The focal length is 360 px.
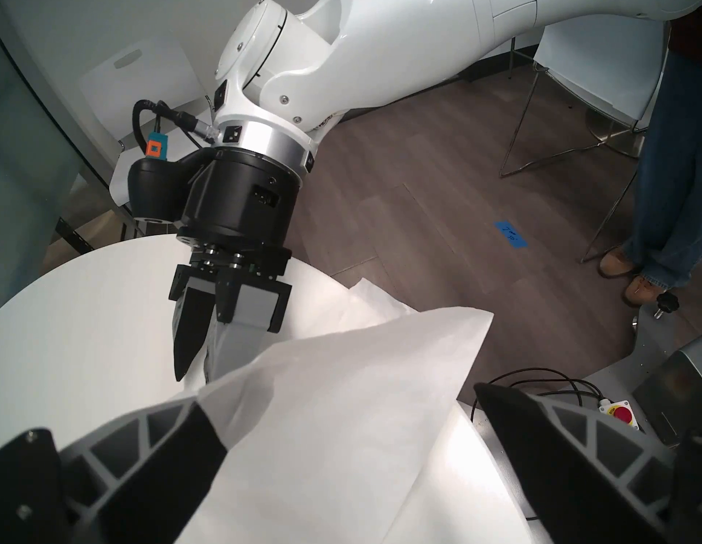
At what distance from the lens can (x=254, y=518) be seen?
0.22 meters

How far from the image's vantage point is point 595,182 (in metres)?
1.31

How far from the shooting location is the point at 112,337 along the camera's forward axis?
14.32 inches

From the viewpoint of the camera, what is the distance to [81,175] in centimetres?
158.1

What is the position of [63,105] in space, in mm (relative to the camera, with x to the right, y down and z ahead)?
(-1268, -746, 1381)

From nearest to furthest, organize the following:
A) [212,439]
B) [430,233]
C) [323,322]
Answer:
1. [212,439]
2. [323,322]
3. [430,233]

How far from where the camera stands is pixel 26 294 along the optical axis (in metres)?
0.47

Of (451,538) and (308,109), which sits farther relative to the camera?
(308,109)

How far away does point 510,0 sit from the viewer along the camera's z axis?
22.5 centimetres

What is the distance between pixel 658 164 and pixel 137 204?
1.01 meters

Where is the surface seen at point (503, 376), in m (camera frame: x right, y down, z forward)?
(0.424, 0.287, 0.935)

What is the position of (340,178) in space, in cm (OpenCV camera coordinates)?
(-4.7, -44.5, 168.5)

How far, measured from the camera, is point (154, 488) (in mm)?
65

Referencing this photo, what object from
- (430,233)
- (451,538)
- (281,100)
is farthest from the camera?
(430,233)

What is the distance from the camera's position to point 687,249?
75.9 centimetres

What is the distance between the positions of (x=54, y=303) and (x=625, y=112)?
1241mm

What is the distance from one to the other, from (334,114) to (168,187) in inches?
5.45

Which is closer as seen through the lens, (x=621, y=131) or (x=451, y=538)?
(x=451, y=538)

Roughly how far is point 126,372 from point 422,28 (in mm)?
390

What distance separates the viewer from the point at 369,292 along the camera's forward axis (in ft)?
1.04

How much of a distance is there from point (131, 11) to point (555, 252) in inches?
75.04

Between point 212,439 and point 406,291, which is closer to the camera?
point 212,439

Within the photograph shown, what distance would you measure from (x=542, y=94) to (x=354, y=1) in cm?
202.0
